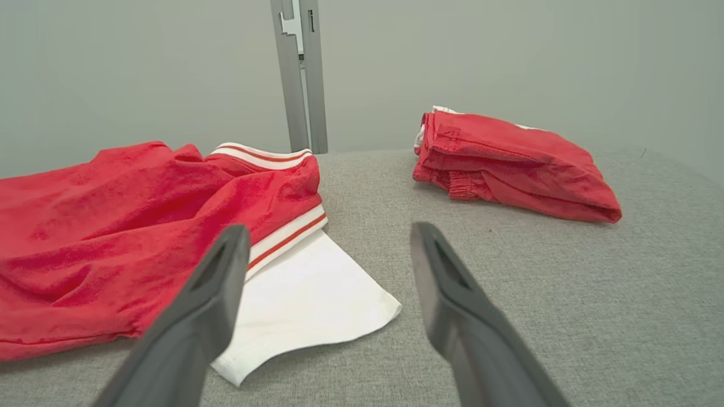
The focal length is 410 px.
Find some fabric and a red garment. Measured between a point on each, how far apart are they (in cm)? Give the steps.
Fabric: at (317, 302), depth ≈ 26.4 cm
Red garment: at (59, 259), depth ≈ 28.7 cm
Offset in the image plane ≈ 18.4 cm
Depth offset = 28.7 - 26.4 = 2.3 cm
Total distance = sqrt(offset in the image plane^2 + depth offset^2) = sqrt(18.4^2 + 2.3^2) = 18.5 cm
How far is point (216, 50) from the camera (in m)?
0.727
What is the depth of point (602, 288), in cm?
26.6
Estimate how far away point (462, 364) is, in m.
0.076
